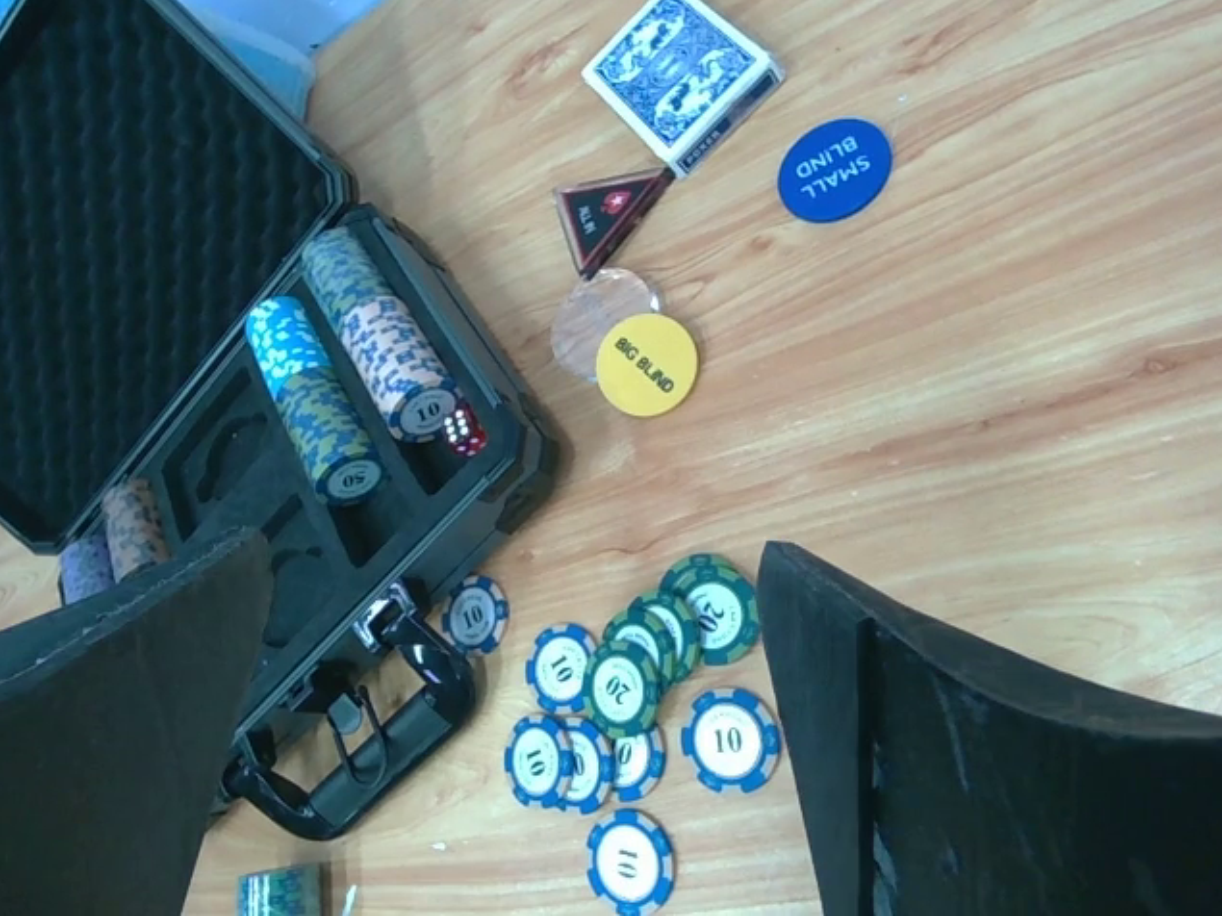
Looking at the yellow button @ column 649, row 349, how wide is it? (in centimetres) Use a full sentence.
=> A grasp on the yellow button @ column 649, row 349 requires a jaw opening of about 4.7 cm.
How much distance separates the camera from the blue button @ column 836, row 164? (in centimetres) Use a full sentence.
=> The blue button @ column 836, row 164 sits 36.0 cm from the camera.
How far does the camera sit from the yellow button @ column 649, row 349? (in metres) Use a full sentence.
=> The yellow button @ column 649, row 349 is at a depth of 0.380 m.
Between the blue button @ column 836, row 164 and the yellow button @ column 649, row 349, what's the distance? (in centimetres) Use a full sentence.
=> As the crow flies, the blue button @ column 836, row 164 to the yellow button @ column 649, row 349 is 11.4 cm.
